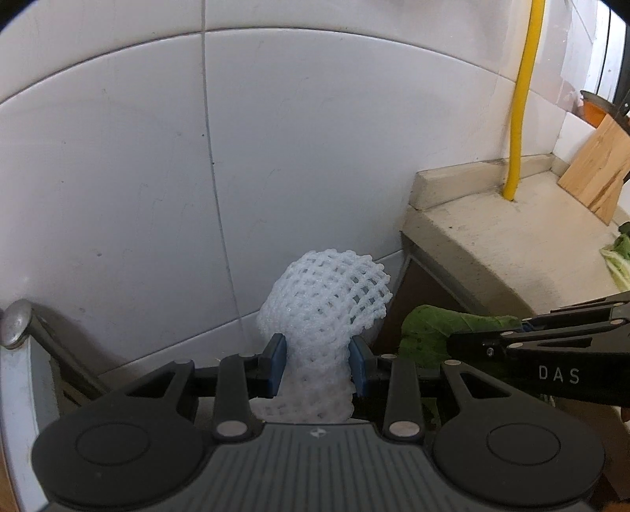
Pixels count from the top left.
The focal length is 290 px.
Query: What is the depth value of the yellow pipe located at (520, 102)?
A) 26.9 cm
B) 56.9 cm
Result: A
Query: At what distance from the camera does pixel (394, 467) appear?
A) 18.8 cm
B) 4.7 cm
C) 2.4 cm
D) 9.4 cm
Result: B
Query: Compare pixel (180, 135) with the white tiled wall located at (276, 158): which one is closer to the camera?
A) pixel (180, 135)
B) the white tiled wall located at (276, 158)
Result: A
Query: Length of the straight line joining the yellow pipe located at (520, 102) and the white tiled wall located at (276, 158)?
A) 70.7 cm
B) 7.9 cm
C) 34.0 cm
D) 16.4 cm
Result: C
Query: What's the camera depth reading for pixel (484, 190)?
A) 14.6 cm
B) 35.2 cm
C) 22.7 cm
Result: B
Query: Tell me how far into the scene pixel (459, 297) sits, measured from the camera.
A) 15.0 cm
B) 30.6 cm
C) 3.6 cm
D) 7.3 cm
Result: B
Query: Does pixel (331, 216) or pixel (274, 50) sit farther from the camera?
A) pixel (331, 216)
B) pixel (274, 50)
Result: A
